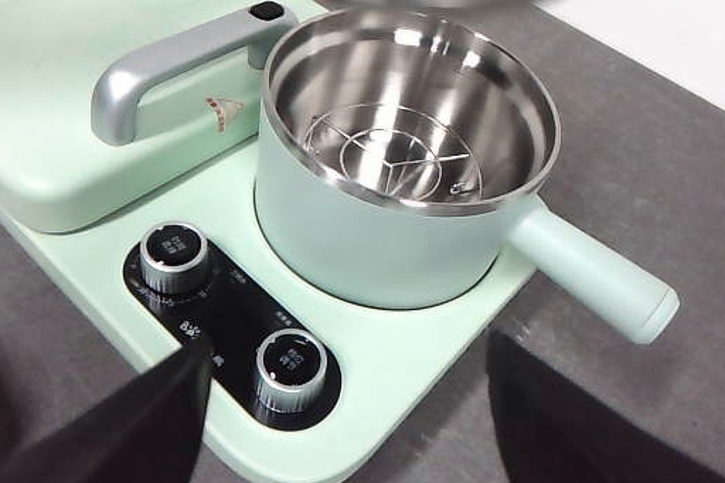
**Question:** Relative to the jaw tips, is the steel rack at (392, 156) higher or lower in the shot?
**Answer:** higher

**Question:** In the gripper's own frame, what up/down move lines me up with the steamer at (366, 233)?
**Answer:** down 1.9 inches

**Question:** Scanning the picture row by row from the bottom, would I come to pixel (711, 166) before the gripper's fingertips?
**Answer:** no

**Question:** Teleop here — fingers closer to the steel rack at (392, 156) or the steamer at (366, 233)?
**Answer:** the steamer

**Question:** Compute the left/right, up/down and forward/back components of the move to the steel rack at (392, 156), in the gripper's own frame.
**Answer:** right 1.1 inches, then down 1.7 inches, then forward 10.5 inches

